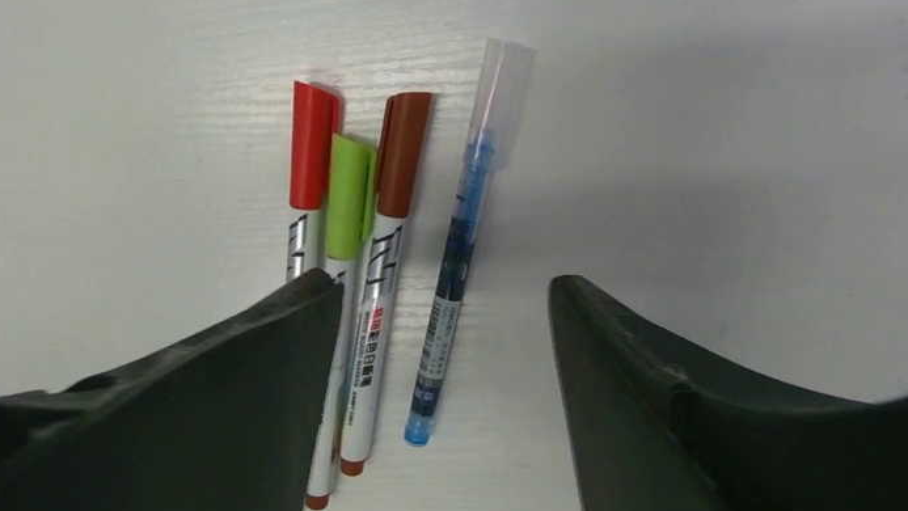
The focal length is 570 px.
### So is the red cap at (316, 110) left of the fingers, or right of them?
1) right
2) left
2

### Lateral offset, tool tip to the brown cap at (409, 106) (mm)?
left: 12 mm

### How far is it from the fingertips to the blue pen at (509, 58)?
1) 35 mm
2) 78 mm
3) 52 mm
2

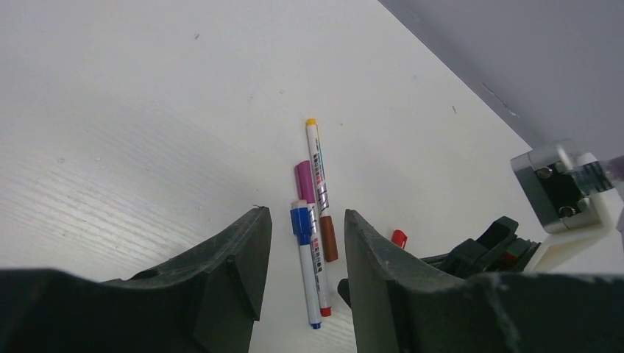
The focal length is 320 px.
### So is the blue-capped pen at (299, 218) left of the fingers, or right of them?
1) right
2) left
2

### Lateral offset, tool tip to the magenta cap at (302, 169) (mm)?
left: 10 mm

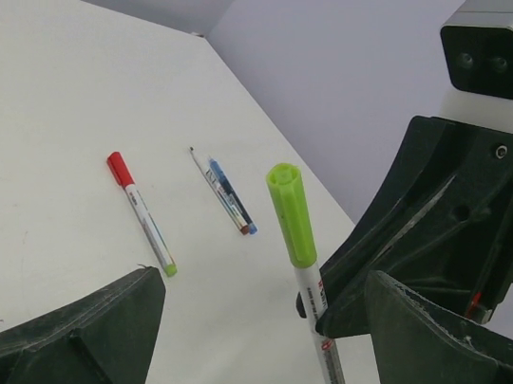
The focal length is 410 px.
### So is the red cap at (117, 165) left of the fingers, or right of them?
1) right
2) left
2

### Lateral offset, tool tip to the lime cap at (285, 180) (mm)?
right: 8 mm

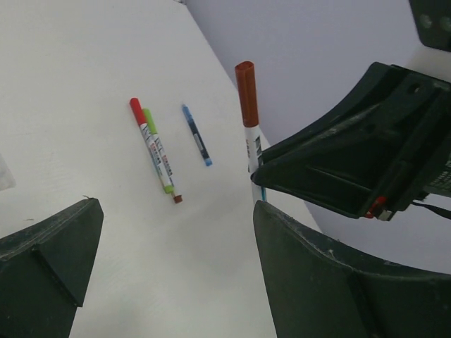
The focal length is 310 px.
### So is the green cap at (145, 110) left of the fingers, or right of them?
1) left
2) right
1

